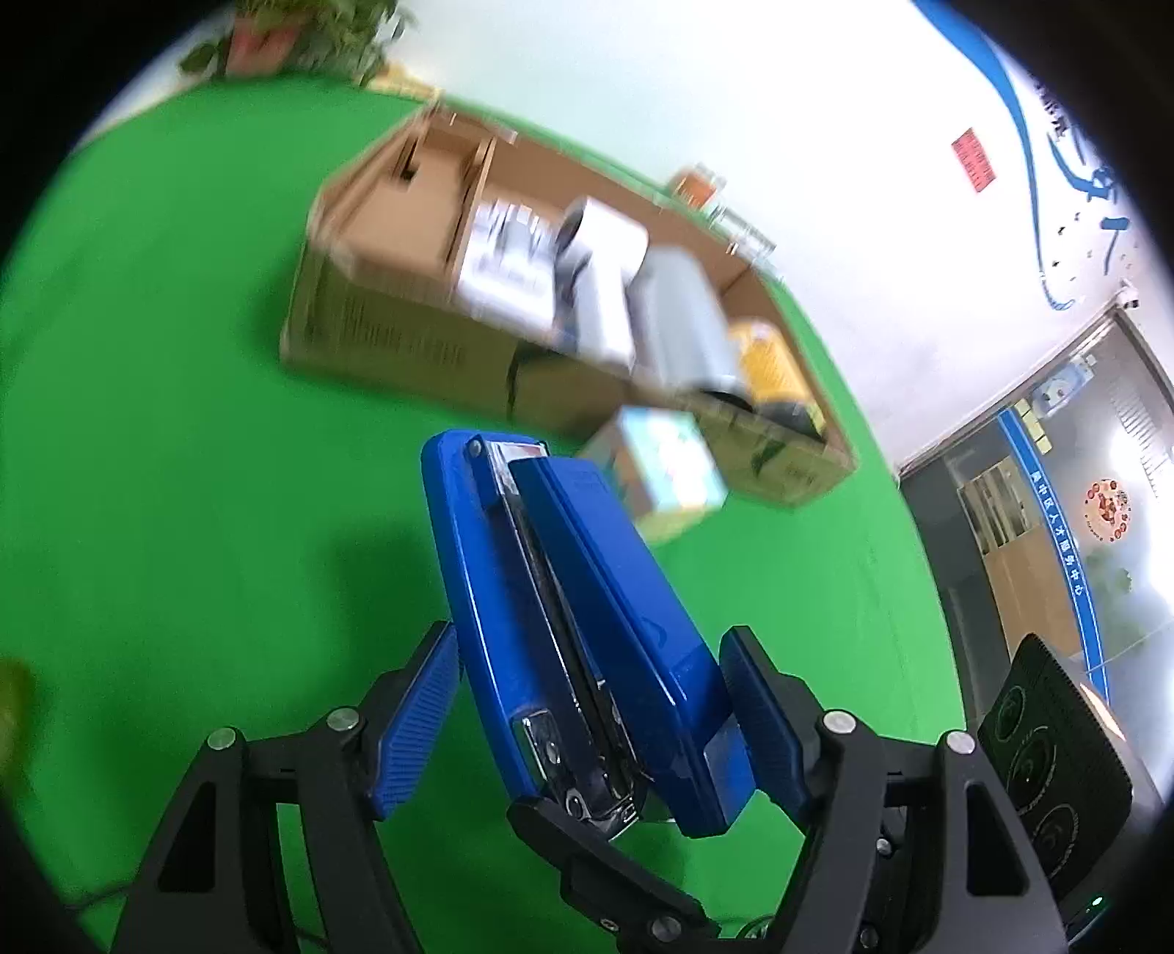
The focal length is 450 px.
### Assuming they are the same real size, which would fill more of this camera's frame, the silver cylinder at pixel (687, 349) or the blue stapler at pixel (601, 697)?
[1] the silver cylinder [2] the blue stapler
[2]

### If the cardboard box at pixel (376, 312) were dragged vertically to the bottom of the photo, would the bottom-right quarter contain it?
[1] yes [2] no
[2]

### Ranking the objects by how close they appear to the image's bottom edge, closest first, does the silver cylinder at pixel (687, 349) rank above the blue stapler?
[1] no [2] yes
[1]

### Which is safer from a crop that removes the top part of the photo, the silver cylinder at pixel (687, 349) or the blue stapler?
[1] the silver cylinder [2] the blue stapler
[2]

